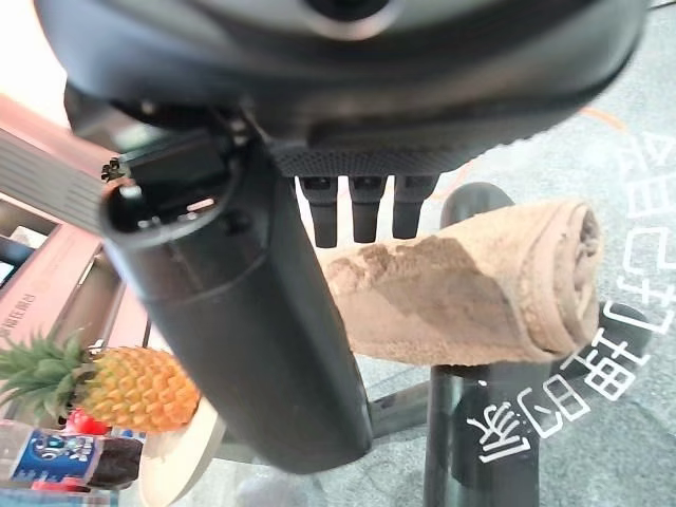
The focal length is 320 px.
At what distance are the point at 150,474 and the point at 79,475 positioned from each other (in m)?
0.12

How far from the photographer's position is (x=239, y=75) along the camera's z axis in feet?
0.15

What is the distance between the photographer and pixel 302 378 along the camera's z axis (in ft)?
0.27

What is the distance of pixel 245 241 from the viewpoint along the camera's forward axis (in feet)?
0.20

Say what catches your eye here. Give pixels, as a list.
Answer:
- cloth [475, 279]

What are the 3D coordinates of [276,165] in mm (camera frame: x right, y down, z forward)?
(-13, -21, 68)

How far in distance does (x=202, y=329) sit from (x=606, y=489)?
0.47m

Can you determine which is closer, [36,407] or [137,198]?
[137,198]

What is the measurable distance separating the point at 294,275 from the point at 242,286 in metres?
0.01

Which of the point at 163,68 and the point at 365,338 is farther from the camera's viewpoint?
the point at 365,338

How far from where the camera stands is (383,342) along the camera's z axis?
190 millimetres

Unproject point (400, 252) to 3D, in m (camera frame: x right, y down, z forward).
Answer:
(0.037, -0.006, 0.182)

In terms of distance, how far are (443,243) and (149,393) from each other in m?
0.38

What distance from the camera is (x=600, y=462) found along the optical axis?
342 mm

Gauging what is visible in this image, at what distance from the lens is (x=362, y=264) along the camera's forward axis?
20.5 cm

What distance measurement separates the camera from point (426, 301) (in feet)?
0.56

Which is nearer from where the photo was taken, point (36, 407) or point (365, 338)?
point (365, 338)

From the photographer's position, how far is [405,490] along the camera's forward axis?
48.7 cm
